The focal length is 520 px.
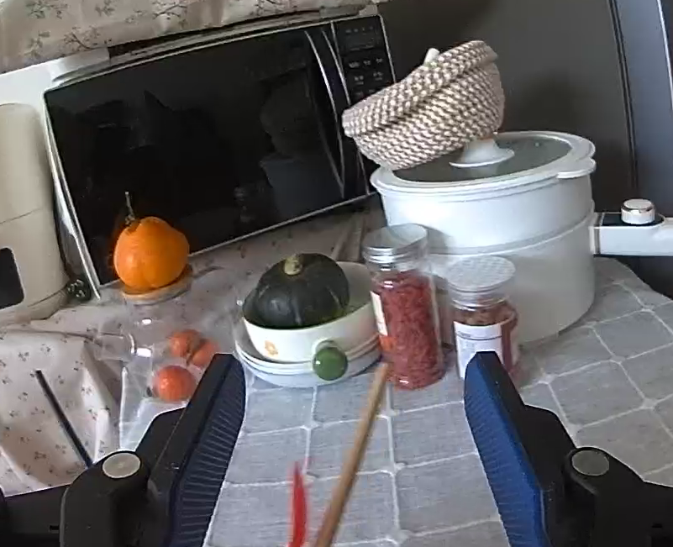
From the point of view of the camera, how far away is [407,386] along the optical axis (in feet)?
1.59

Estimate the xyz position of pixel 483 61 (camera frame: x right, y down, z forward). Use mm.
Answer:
(141, -203, 455)

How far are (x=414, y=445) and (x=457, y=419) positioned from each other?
0.150 ft

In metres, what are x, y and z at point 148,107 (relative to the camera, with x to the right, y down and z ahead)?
(-0.218, -0.187, 0.546)

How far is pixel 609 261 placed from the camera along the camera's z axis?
0.60 meters

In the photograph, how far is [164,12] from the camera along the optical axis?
502mm

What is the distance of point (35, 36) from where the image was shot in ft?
1.42

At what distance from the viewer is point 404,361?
1.550 feet

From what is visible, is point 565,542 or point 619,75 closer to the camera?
point 565,542

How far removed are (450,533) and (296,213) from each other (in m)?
0.46

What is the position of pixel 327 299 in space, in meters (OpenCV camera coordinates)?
(-0.009, 0.026, 0.515)

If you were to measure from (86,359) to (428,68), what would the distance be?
1.664ft

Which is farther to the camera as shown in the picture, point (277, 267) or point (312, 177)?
point (312, 177)

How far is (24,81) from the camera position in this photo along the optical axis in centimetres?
72.0

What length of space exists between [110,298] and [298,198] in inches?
11.19

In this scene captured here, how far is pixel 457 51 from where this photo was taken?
1.443 feet

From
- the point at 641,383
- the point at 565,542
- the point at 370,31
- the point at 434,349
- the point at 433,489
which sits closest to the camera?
the point at 565,542

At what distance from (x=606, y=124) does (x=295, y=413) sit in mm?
511

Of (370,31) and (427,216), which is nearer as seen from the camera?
(427,216)

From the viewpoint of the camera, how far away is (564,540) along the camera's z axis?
0.212ft

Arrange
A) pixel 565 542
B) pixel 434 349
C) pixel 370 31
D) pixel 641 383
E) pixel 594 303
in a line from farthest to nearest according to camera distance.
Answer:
pixel 370 31 → pixel 594 303 → pixel 434 349 → pixel 641 383 → pixel 565 542

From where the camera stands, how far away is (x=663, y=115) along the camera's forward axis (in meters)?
0.50

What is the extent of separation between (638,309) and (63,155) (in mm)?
653
